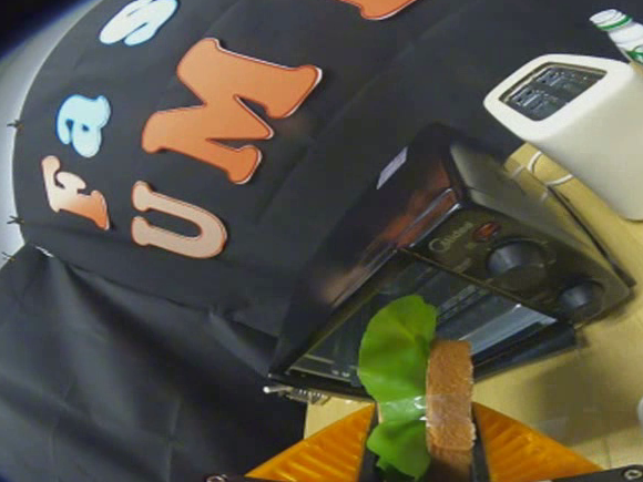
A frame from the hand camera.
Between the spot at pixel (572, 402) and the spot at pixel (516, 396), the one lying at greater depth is the spot at pixel (516, 396).
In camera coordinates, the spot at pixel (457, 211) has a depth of 180 mm.
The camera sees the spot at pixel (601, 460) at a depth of 152 mm.
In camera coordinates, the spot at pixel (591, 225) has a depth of 286 mm.
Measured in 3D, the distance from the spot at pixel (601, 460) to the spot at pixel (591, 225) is 255 mm.
